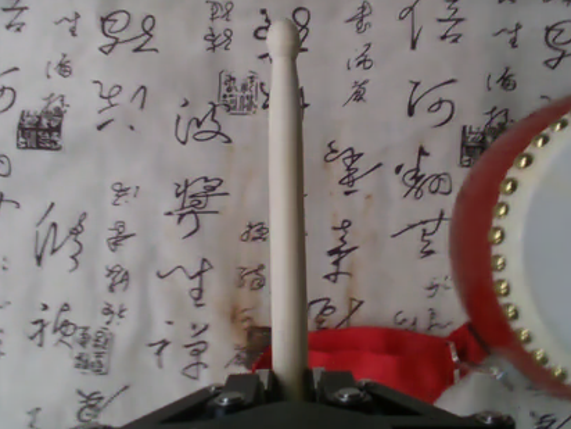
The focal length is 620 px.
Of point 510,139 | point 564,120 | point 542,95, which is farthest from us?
point 542,95

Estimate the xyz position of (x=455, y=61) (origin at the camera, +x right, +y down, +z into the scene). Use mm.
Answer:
(116, -104, 424)

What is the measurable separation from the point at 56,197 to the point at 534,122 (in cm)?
31.4

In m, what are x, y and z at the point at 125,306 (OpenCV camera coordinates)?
(-0.110, 0.063, 0.435)

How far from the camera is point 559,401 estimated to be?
1.355 ft

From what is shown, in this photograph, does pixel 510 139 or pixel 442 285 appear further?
pixel 442 285

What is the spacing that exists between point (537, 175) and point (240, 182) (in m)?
0.199

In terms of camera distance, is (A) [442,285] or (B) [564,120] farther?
(A) [442,285]

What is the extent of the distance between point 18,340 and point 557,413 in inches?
14.47

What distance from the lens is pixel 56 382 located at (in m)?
0.435

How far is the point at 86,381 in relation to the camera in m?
0.433

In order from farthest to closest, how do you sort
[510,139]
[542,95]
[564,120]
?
[542,95] > [510,139] > [564,120]

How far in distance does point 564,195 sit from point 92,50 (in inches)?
12.71

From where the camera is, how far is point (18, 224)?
17.41 inches

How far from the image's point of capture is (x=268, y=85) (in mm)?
434

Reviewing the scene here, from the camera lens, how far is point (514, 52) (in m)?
0.421

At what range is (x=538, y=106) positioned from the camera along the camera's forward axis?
1.375 ft

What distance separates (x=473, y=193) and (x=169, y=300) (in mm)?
215

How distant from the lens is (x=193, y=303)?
0.432 meters

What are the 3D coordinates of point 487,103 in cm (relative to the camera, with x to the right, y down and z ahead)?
(13.7, -7.5, 42.1)

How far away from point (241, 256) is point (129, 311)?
86mm

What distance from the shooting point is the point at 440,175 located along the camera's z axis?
1.392ft

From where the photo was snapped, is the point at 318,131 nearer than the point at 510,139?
No
